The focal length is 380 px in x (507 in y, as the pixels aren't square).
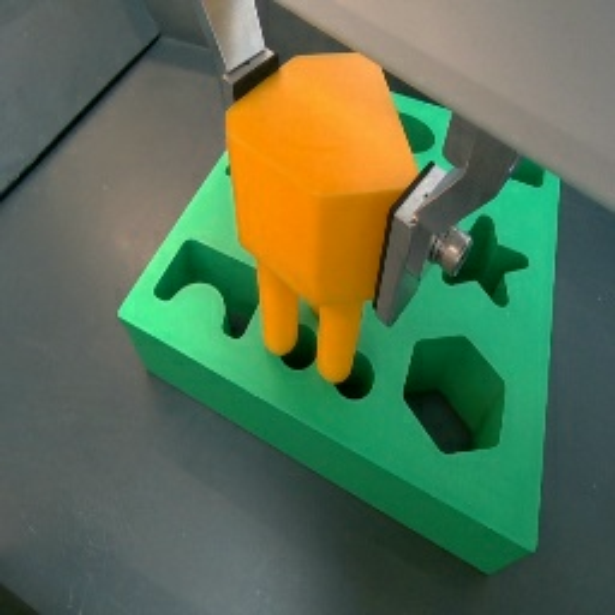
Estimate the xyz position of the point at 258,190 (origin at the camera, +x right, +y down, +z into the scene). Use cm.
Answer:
(-1.5, -3.1, 13.5)

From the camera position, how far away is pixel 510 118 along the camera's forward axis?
6.7 centimetres

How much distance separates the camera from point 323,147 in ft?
0.41

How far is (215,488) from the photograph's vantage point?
22.1cm

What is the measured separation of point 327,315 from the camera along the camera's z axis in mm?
163

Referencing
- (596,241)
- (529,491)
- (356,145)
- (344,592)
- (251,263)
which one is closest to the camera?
(356,145)

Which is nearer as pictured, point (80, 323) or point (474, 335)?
point (474, 335)

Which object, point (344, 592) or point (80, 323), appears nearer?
point (344, 592)

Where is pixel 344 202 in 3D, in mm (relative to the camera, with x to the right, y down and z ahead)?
(14, -24, 117)

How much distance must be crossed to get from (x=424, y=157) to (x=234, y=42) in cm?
18.1

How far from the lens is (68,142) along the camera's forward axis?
373mm

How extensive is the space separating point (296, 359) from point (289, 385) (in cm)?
4.0

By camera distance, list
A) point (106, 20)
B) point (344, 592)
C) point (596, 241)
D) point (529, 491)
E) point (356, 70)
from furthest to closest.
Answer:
point (106, 20), point (596, 241), point (344, 592), point (529, 491), point (356, 70)

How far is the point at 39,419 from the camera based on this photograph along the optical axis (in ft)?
0.80

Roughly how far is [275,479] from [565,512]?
168 millimetres

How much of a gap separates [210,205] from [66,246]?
14.5 centimetres

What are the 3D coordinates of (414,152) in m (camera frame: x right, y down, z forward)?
(0.096, -0.098, 0.315)

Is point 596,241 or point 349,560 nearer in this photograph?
point 349,560

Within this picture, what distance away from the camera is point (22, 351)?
26.6 cm

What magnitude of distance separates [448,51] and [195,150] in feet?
1.09

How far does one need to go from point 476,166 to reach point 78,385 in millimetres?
260

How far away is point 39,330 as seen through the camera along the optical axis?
0.27 metres

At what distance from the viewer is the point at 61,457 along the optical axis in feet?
0.76
